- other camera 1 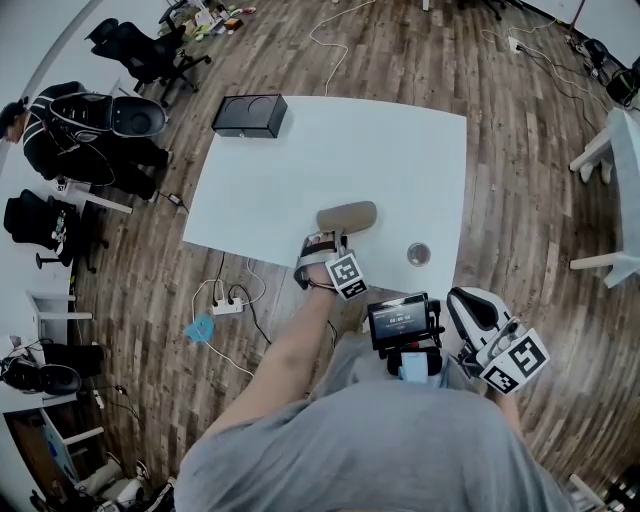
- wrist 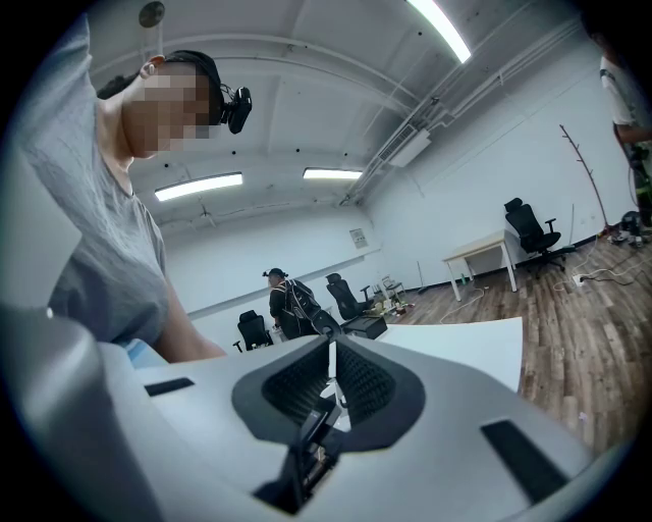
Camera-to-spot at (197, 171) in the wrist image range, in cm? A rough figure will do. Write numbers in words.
One hundred seventy-three centimetres
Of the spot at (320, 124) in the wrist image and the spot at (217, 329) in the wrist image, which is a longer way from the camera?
The spot at (217, 329) in the wrist image
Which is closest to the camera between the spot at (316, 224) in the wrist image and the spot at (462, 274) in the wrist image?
The spot at (462, 274) in the wrist image
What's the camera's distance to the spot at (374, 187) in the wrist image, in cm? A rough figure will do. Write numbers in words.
Four hundred five centimetres
